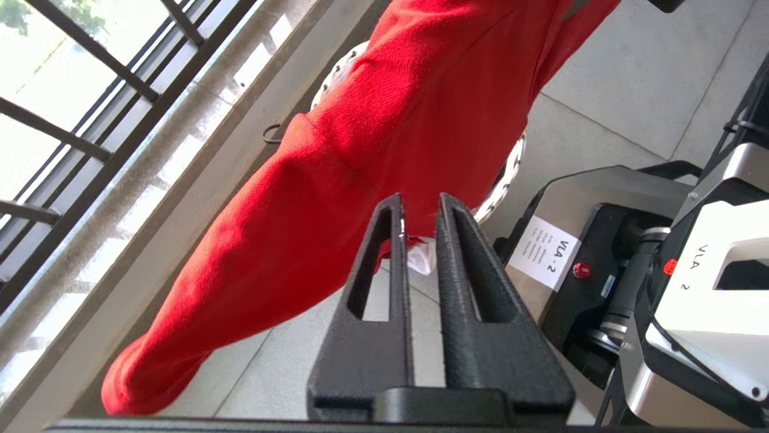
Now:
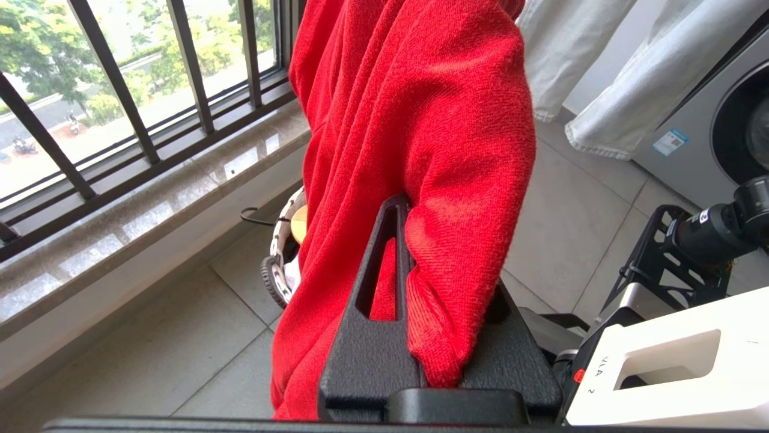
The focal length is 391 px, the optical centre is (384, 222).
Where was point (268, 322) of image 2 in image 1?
hidden
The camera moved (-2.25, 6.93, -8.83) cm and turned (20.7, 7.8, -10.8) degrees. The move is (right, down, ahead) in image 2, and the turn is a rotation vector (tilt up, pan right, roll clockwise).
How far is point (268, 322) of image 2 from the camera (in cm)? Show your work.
In image 1: hidden, so can't triangulate
Depth ~ 98.1 cm
